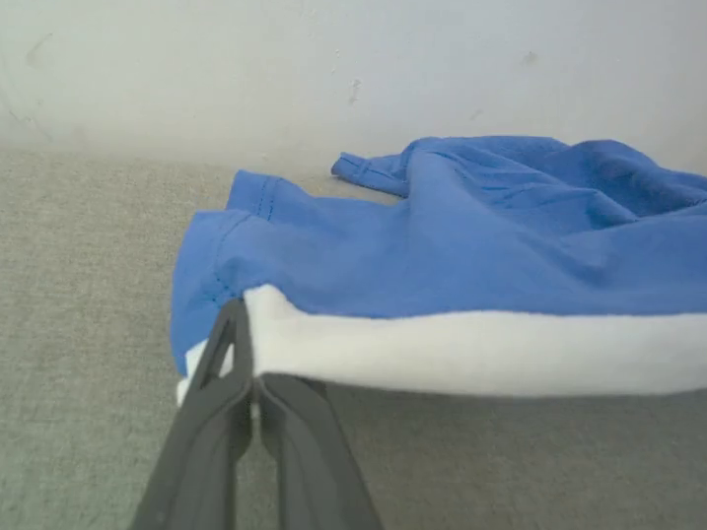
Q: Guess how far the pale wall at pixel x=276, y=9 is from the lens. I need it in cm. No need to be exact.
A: Maybe 31 centimeters.
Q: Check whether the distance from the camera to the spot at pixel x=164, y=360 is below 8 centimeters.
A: no
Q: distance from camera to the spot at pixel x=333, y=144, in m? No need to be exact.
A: 0.40 meters.
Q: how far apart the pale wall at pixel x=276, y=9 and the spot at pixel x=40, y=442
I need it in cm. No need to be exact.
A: That's roughly 29 centimeters.
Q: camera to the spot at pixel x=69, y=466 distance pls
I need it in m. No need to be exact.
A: 0.13 meters from the camera.
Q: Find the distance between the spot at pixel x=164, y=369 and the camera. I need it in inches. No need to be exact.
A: Roughly 6 inches from the viewpoint.
